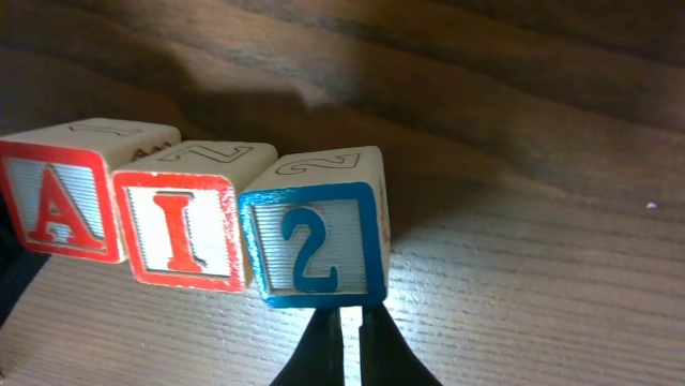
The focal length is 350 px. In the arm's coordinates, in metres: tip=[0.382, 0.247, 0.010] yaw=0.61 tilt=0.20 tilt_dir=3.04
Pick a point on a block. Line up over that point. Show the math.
Block: pixel (58, 159)
Spot straight below the gripper: (348, 282)
Error right in the image ≈ -0.062 m
Error up in the image ≈ 0.046 m
Image right, in the arm's axes = (cos(yaw), sin(yaw)) = (cos(0.61), sin(0.61)) = (0.820, 0.573)
Image up, in the arm's axes = (-sin(yaw), cos(yaw)) = (-0.573, 0.820)
Move = error right × image right + error up × image up = -0.062 × (0.820, 0.573) + 0.046 × (-0.573, 0.820) = (-0.077, 0.002) m
New position = tip + move = (0.382, 0.247) + (-0.077, 0.002) = (0.305, 0.249) m
Distance to move = √((-0.077)² + 0.002²) = 0.077 m
Lined up before moving (within 0.02 m)? 0.077 ≥ 0.02, so no
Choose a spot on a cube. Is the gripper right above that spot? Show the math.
Cube: pixel (177, 188)
Spot straight below the gripper: (348, 282)
Error right in the image ≈ -0.034 m
Error up in the image ≈ 0.039 m
Image right, in the arm's axes = (cos(yaw), sin(yaw)) = (cos(0.61), sin(0.61)) = (0.820, 0.573)
Image up, in the arm's axes = (-sin(yaw), cos(yaw)) = (-0.573, 0.820)
Move = error right × image right + error up × image up = -0.034 × (0.820, 0.573) + 0.039 × (-0.573, 0.820) = (-0.050, 0.012) m
New position = tip + move = (0.382, 0.247) + (-0.050, 0.012) = (0.332, 0.259) m
Distance to move = √((-0.050)² + 0.012²) = 0.051 m
Lined up (within 0.02 m)? 0.051 ≥ 0.02, so no
